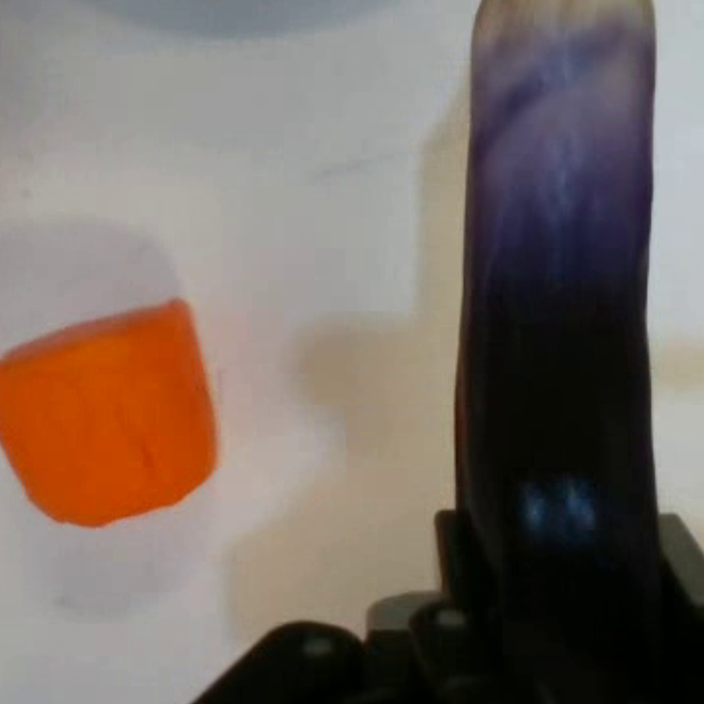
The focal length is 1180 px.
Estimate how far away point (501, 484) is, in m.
0.157
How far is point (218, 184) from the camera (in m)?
0.339
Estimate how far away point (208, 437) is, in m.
0.332
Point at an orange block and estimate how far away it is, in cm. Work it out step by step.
Location: (100, 417)
Opposite edges: (5, 451), (205, 390)
Size in pixels = √((205 - 5)² + (451 - 390)²) = 209 px
Actual size ≈ 5.6 cm
Distance = focal length · actual size / size in pixels = 1180 · 5.6 / 209 = 31.6 cm
